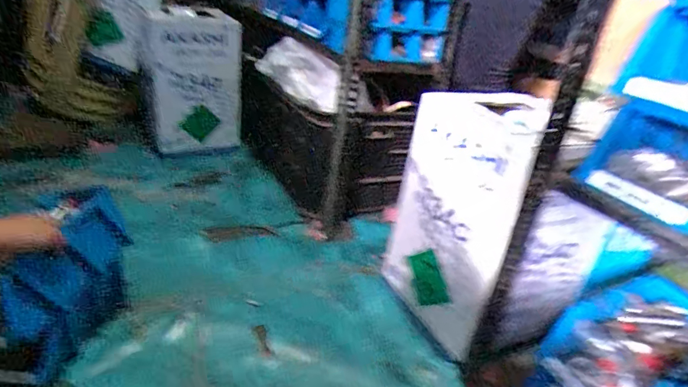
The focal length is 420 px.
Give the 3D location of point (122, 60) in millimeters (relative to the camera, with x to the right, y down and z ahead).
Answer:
(-660, -396, 1261)

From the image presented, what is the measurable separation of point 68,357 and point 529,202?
2.304 ft

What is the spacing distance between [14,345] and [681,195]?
0.868 metres

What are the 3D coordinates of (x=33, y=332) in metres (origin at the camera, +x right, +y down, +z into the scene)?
(-0.452, 0.202, 0.617)

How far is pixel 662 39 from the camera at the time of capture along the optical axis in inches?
17.90

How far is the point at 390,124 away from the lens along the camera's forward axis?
107.4 cm

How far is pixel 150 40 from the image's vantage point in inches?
48.48

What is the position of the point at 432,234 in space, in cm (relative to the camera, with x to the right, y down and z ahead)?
(15.8, 7.2, 75.3)

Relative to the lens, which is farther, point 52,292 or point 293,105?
point 293,105

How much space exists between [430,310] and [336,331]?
18.3 cm

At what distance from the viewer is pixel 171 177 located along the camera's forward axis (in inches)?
51.43

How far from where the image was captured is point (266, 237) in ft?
3.464

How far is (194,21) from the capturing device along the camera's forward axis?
3.997ft

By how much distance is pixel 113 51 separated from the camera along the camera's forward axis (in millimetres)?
1242

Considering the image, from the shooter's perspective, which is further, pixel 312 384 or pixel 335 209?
pixel 335 209

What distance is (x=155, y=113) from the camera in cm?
132.7

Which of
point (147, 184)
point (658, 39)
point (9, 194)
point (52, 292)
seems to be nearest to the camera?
point (658, 39)

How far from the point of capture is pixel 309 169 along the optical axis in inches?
45.50

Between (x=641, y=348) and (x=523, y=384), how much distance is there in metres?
0.180

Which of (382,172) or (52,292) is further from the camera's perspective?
(382,172)

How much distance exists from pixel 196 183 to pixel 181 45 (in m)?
0.392

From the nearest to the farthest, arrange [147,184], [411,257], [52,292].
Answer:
1. [52,292]
2. [411,257]
3. [147,184]

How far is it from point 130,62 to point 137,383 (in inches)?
38.45
